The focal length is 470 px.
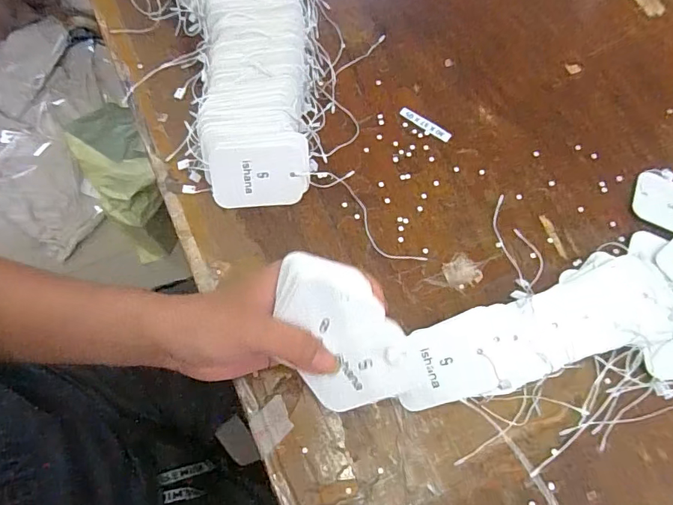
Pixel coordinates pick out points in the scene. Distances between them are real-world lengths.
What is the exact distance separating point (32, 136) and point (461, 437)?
1.168m

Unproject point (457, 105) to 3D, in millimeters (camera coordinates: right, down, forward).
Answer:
(105, -128, 417)

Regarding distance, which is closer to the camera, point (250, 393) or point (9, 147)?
point (250, 393)

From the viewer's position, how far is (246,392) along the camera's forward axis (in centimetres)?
32.5

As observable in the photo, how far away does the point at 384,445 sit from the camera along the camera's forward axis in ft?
1.066

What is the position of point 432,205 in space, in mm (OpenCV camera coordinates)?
(76, -37, 382)

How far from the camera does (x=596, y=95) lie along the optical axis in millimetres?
426

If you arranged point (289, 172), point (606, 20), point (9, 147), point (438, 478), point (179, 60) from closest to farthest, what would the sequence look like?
point (438, 478)
point (289, 172)
point (179, 60)
point (606, 20)
point (9, 147)

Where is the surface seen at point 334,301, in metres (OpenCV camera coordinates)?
(-0.001, 0.026, 0.252)

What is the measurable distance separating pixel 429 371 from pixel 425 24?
0.317 metres

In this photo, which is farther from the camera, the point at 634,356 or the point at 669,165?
the point at 669,165

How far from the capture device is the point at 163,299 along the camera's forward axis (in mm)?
292

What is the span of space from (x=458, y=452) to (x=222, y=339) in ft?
0.605

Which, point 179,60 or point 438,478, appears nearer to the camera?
point 438,478

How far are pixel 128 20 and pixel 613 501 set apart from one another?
0.536m

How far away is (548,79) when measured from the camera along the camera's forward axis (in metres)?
0.431

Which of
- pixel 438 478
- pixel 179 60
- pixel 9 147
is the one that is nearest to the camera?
pixel 438 478

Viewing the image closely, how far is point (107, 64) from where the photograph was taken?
1111 millimetres

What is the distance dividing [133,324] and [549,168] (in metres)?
0.342

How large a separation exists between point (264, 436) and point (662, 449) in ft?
0.898

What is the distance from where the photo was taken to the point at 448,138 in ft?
1.326

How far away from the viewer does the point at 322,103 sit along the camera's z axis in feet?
1.319

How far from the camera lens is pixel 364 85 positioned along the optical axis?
41.5 cm
